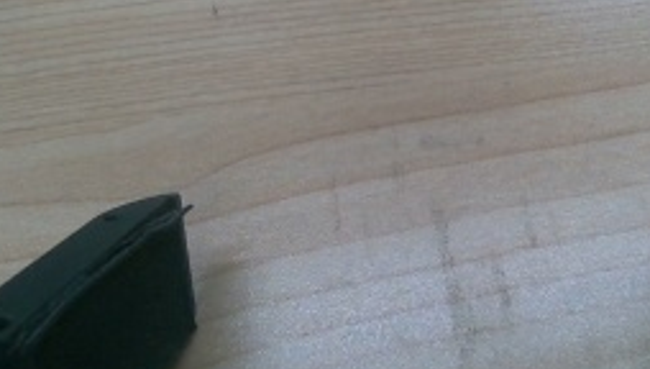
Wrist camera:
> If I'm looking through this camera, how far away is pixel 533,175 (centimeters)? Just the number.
11.0
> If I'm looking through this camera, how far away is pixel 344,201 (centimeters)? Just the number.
11.3
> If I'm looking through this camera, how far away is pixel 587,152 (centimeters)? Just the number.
11.0
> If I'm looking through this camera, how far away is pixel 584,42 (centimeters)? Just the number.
12.1
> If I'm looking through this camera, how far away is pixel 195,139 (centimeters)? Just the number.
12.3
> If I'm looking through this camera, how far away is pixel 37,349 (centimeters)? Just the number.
5.9
